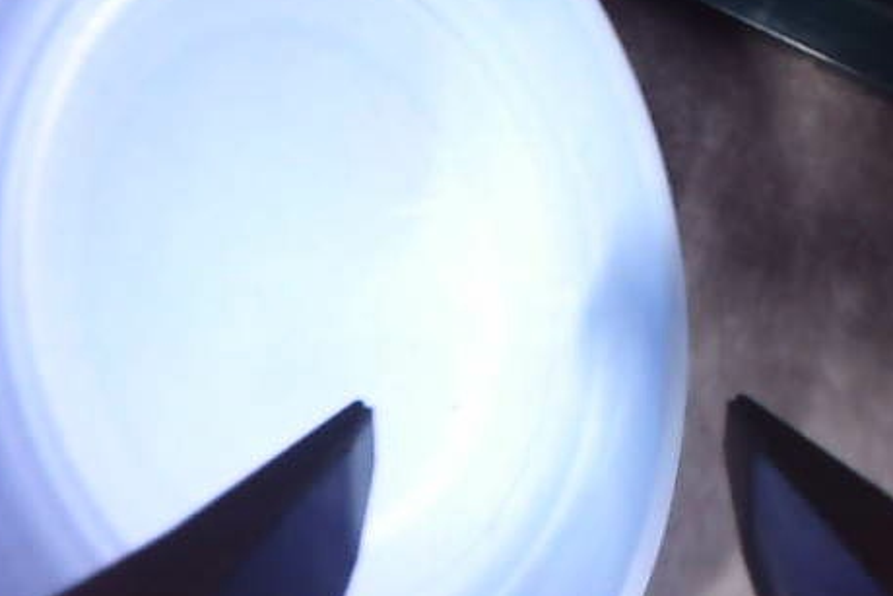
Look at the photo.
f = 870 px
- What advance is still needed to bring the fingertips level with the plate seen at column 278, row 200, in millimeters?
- 65 mm
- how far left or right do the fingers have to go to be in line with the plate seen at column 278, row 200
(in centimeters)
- left: 5.6 cm
